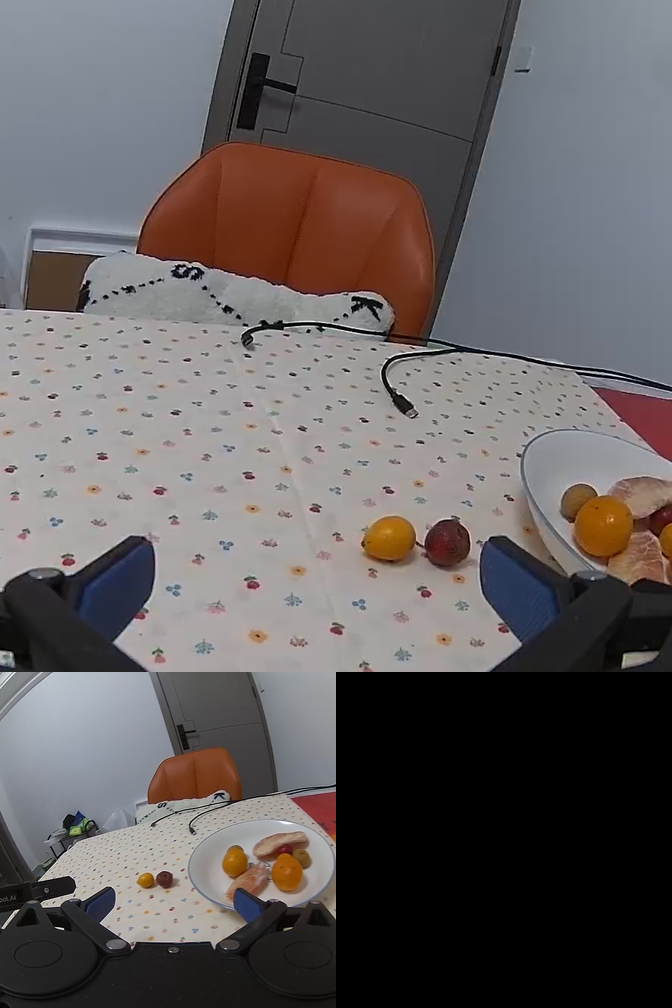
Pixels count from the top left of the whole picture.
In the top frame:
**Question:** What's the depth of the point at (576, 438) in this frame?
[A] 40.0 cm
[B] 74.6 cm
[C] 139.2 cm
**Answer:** A

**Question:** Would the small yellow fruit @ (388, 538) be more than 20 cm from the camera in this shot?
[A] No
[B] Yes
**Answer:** B

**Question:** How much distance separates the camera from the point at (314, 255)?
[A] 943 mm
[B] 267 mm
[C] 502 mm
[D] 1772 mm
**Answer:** A

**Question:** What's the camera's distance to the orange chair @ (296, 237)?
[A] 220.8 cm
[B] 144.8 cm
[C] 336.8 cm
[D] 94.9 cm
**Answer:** D

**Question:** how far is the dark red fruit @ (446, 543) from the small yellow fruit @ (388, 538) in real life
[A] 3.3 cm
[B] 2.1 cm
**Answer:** A

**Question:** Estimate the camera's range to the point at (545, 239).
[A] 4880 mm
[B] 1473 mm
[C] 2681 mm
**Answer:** B

